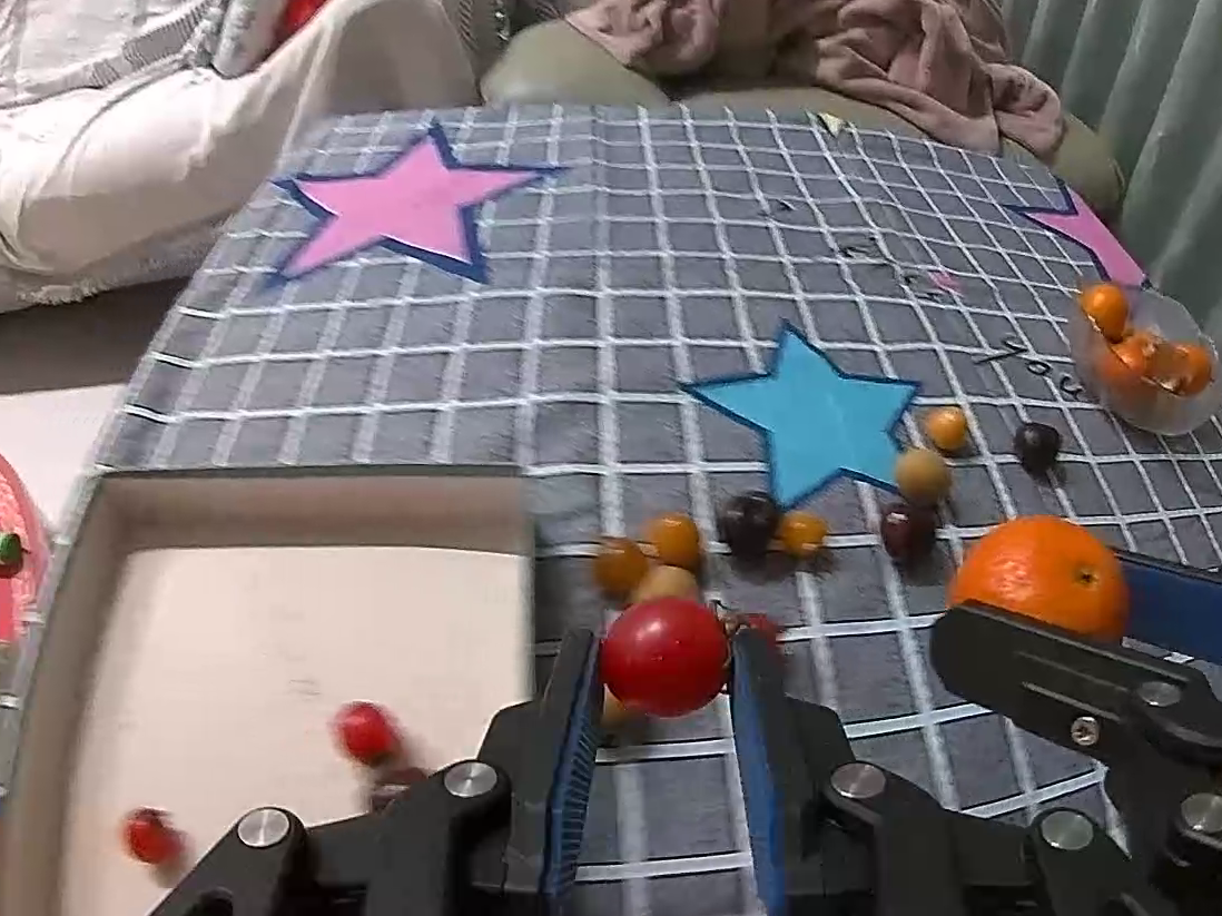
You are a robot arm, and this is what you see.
**Suppose a toy car drives from the shallow beige tray at pixel (224, 609) straight to the photo's left side. Does it have to cross the middle of the photo?**
No.

**Say someone nudges the shallow beige tray at pixel (224, 609) straight toward the middle of the picture. Would it slide right or left?**
Right.

